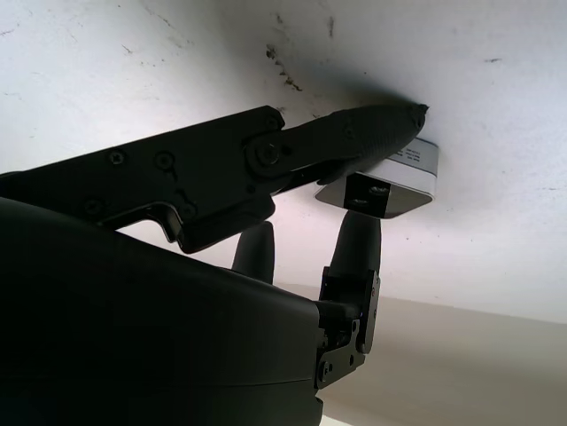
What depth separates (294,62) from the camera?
0.111 metres

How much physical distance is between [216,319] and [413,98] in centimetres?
9.3

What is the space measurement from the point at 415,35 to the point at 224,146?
59mm

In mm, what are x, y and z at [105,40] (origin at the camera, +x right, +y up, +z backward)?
(-65, 61, -121)

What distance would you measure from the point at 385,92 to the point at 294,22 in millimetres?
38

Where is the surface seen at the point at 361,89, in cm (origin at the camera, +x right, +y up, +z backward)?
(2.4, 4.1, -11.6)

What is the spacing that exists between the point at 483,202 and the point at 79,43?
0.621ft

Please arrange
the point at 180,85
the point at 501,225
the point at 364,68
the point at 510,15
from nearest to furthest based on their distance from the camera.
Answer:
1. the point at 510,15
2. the point at 364,68
3. the point at 180,85
4. the point at 501,225

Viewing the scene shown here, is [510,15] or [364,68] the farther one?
[364,68]

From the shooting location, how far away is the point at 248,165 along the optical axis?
0.084 m

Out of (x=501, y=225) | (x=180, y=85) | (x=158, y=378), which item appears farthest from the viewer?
(x=501, y=225)

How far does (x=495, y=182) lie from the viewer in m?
0.152

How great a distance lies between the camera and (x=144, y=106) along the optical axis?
0.157 metres

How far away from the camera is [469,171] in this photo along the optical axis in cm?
14.9

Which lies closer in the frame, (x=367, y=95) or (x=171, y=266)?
(x=171, y=266)

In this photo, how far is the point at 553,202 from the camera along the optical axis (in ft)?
0.518

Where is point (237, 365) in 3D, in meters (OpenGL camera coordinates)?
(-0.011, -0.030, -0.070)

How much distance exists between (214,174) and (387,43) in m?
0.060

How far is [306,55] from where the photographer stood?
0.107 meters

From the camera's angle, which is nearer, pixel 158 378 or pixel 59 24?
pixel 158 378

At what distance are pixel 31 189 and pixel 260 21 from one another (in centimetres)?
7.2

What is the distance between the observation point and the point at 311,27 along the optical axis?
0.316 feet

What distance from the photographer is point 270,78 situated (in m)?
0.121
